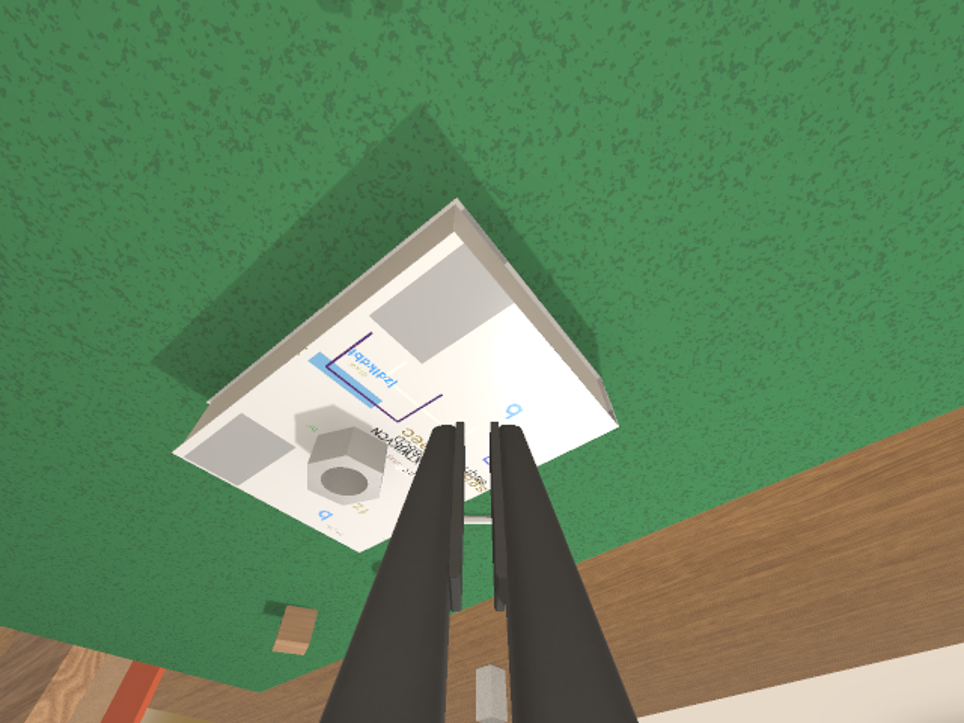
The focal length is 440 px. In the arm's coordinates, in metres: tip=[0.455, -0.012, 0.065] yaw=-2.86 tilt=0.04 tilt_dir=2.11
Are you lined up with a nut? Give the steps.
Nut: pixel (348, 454)
Spot straight below the gripper: (475, 312)
Error right in the image ≈ -0.054 m
Error up in the image ≈ -0.060 m
Image right, in the arm's axes = (cos(yaw), sin(yaw)) = (cos(-2.86), sin(-2.86)) = (-0.961, -0.278)
Image up, in the arm's axes = (-sin(yaw), cos(yaw)) = (0.278, -0.961)
Move = error right × image right + error up × image up = -0.054 × (-0.961, -0.278) + (-0.060) × (0.278, -0.961) = (0.035, 0.073) m
New position = tip + move = (0.455, -0.012) + (0.035, 0.073) = (0.490, 0.061) m
Distance to move = √(0.035² + 0.073²) = 0.081 m
Lined up (within 0.02 m)? 0.081 ≥ 0.02, so no
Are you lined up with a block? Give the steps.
Block: pixel (295, 630)
Spot straight below the gripper: (475, 312)
Error right in the image ≈ -0.154 m
Error up in the image ≈ -0.326 m
Image right, in the arm's axes = (cos(yaw), sin(yaw)) = (cos(-2.86), sin(-2.86)) = (-0.961, -0.278)
Image up, in the arm's axes = (-sin(yaw), cos(yaw)) = (0.278, -0.961)
Move = error right × image right + error up × image up = -0.154 × (-0.961, -0.278) + (-0.326) × (0.278, -0.961) = (0.057, 0.356) m
New position = tip + move = (0.455, -0.012) + (0.057, 0.356) = (0.512, 0.344) m
Distance to move = √(0.057² + 0.356²) = 0.361 m
Lined up (within 0.02 m)? 0.361 ≥ 0.02, so no
